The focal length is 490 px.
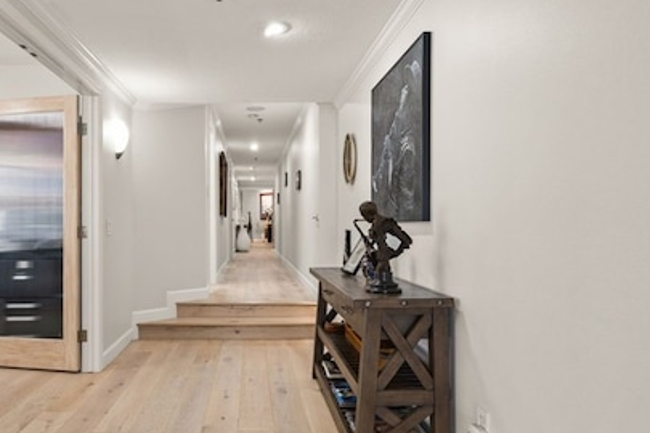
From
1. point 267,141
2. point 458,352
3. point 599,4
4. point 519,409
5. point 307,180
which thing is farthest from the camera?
point 267,141

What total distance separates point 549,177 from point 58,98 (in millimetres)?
3345

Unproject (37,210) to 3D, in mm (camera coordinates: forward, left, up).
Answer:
(3494, 2210, 43)

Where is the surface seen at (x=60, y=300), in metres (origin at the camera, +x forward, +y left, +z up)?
(3.49, 2.02, -0.64)

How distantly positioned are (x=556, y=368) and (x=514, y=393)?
0.27 metres

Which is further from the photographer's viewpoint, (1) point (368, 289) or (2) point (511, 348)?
(1) point (368, 289)

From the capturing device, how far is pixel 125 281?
167 inches

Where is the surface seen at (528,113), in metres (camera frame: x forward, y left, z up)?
(1.62, -0.62, 0.32)

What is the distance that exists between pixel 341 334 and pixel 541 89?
6.91 feet

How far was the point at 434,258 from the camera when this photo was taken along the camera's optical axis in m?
2.39

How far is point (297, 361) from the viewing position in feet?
12.9

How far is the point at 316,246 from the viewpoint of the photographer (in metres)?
5.25

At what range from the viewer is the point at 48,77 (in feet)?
12.9

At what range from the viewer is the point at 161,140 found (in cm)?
496

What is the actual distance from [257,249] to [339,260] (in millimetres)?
8860

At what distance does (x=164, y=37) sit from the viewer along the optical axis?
2.95 meters

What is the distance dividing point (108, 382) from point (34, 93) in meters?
2.54

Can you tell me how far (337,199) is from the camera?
16.4 feet

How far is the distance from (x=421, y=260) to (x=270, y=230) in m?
13.4

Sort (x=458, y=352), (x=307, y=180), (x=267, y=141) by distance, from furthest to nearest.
1. (x=267, y=141)
2. (x=307, y=180)
3. (x=458, y=352)

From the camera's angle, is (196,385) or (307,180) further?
(307,180)

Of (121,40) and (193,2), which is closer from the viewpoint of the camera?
(193,2)

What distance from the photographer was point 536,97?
1578mm
